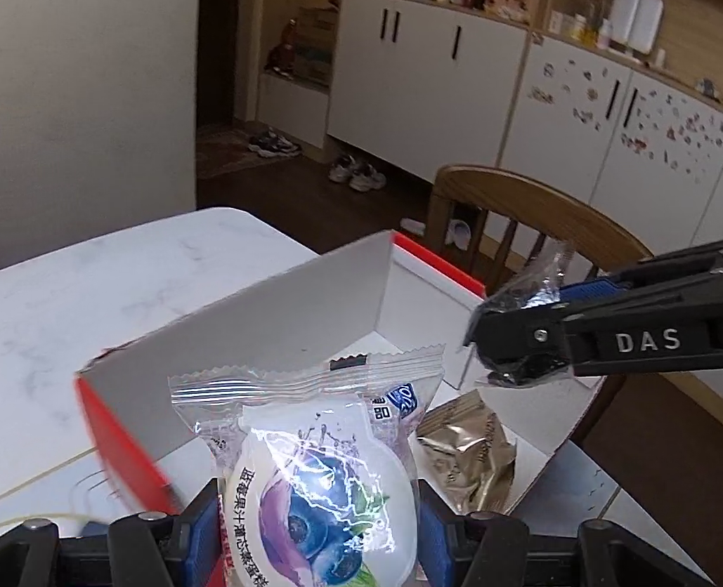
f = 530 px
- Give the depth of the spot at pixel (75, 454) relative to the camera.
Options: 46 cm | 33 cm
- 33 cm
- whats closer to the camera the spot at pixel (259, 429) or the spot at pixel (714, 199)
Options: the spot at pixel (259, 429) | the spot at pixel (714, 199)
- the spot at pixel (259, 429)
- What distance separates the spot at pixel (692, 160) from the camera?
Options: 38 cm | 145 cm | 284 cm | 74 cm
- 145 cm
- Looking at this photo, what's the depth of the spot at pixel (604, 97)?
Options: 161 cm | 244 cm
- 161 cm
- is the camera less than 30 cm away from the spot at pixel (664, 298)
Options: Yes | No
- Yes
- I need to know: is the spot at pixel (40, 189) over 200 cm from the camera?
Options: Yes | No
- No
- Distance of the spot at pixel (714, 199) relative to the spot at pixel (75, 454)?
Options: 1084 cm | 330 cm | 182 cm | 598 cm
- 182 cm
